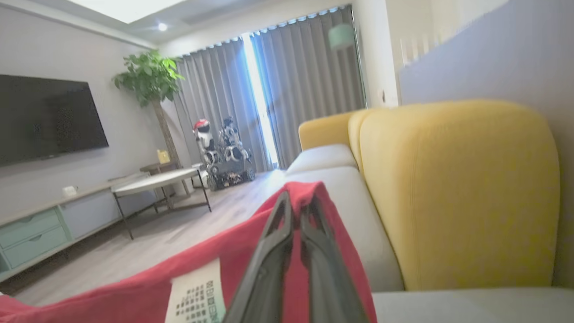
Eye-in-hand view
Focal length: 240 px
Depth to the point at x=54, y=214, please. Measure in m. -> 1.89 m
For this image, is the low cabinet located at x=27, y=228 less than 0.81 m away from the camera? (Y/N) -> N
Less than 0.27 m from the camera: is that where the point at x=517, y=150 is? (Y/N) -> N
